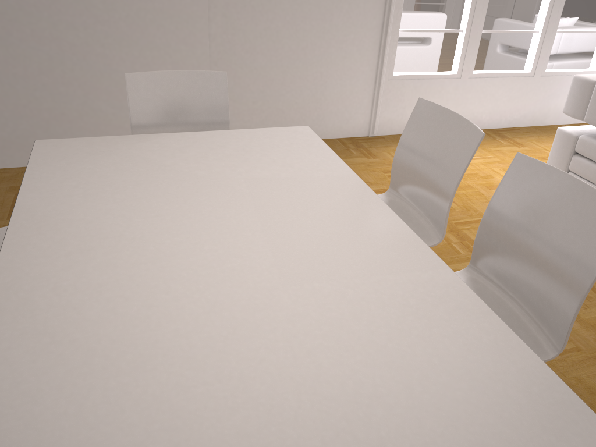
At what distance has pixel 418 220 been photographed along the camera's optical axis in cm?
226

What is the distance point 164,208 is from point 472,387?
108 cm

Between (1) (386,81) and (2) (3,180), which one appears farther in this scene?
(1) (386,81)

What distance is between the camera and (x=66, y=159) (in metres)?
1.98

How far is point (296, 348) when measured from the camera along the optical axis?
3.77 feet

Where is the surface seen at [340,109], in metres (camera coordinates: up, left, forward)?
(0.87, -0.36, 4.35)

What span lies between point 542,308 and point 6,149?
341 cm

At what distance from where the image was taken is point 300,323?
1.23 m

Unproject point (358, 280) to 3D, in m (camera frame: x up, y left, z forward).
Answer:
(-0.18, -0.16, 1.39)

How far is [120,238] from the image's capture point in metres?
1.51

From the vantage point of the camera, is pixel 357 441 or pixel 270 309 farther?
pixel 270 309

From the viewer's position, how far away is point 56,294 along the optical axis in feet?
4.16

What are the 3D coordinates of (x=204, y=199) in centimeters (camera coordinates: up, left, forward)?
(4, 32, 175)

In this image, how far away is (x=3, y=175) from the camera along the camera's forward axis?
3.46 metres

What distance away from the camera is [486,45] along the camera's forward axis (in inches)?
180

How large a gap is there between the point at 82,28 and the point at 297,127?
1789 mm

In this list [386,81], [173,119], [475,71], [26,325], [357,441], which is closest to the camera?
[357,441]

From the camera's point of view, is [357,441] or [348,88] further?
[348,88]

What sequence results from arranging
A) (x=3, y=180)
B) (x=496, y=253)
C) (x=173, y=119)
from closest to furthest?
(x=496, y=253) < (x=173, y=119) < (x=3, y=180)

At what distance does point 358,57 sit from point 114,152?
8.67 ft

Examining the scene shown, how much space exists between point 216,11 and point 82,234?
2636 millimetres

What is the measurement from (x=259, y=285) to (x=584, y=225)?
38.0 inches

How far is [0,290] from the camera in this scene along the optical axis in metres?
1.27
